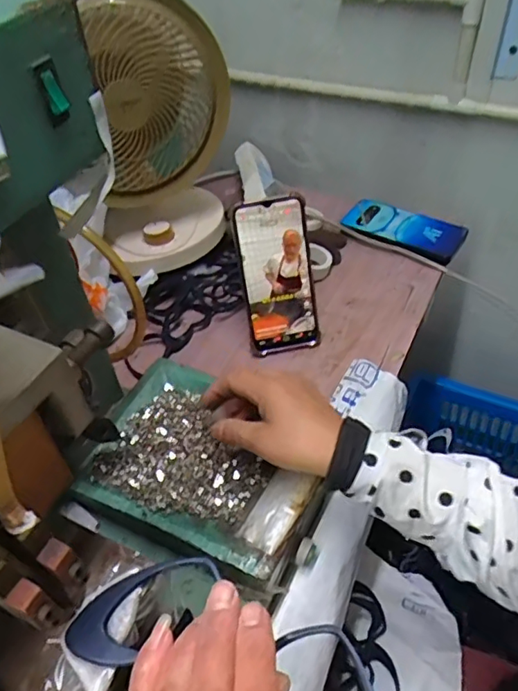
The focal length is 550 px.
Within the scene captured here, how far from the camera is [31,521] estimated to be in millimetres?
212

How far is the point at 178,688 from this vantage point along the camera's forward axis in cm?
22.5

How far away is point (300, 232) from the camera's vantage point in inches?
22.94

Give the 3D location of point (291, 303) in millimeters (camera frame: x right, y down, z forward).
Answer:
(36, -46, 609)

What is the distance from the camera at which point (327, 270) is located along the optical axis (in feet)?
2.365

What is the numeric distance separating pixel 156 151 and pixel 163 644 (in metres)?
0.523

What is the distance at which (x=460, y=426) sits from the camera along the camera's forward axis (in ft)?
3.478

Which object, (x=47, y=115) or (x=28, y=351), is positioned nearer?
(x=28, y=351)

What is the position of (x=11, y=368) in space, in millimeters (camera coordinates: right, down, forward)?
(-93, 8, 207)

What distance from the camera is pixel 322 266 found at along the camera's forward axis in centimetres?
71.9

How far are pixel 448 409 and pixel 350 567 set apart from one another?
2.119 feet

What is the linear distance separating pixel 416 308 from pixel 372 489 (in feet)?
1.187

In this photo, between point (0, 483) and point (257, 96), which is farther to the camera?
point (257, 96)

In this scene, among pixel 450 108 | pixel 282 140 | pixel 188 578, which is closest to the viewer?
pixel 188 578

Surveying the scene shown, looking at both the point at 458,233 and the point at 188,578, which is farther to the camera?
the point at 458,233

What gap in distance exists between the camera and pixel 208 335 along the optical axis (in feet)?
2.169

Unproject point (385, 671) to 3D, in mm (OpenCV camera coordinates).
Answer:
(122, 315, 533)

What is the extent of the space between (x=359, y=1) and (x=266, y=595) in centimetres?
78.4

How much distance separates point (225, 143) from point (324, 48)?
255mm

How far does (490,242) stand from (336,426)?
0.792 metres

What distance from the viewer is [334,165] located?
1068mm

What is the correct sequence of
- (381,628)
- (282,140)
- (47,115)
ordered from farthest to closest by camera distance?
(282,140) > (381,628) > (47,115)

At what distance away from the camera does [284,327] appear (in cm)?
61.6
